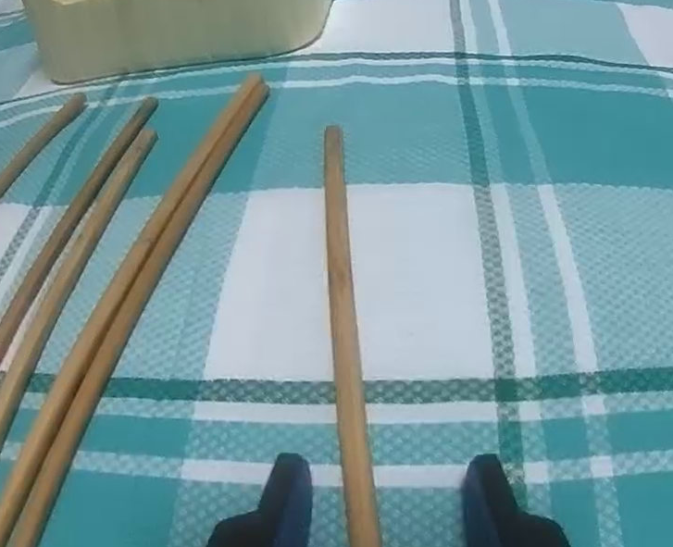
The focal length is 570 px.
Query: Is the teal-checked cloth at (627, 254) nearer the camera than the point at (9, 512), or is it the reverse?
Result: The point at (9, 512).
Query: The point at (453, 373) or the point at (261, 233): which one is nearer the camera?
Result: The point at (453, 373).
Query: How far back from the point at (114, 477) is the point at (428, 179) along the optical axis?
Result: 2.5 inches.
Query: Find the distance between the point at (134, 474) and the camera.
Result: 5.1 inches.
